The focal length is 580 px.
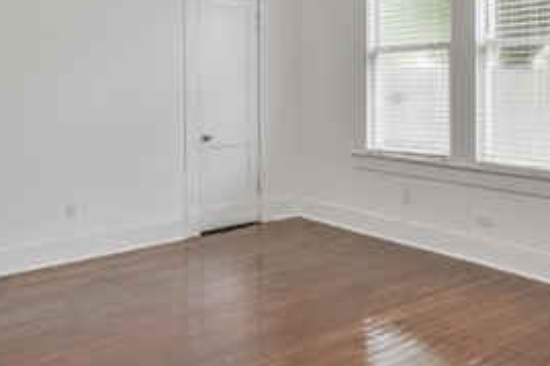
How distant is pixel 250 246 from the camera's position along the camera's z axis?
4.92m

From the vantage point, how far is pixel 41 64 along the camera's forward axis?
4.14m

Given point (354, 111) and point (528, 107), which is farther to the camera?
point (354, 111)

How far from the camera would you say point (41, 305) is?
365cm

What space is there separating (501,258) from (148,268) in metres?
2.51

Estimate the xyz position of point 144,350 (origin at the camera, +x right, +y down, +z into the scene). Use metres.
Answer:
(-0.66, 0.81, 3.08)

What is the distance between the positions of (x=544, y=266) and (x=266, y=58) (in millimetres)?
2903

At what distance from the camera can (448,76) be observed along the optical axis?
4.50m

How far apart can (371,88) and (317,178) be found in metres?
1.08

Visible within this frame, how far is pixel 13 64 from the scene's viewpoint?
13.2ft

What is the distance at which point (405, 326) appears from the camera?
3.40 m

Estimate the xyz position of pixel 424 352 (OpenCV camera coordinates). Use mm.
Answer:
(724, 801, 3078)

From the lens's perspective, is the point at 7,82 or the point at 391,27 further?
the point at 391,27

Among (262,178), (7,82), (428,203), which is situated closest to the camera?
(7,82)

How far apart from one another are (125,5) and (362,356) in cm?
313

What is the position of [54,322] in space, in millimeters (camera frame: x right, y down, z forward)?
(-1250, 755, 3422)

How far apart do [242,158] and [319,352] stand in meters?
2.68

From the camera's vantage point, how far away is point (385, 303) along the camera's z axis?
12.2 feet

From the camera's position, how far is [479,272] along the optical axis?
167 inches

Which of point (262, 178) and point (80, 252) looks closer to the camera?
point (80, 252)

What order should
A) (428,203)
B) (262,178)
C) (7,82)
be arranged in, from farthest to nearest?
(262,178) → (428,203) → (7,82)

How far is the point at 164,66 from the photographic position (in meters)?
4.79

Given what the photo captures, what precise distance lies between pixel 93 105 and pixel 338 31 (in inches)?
91.4
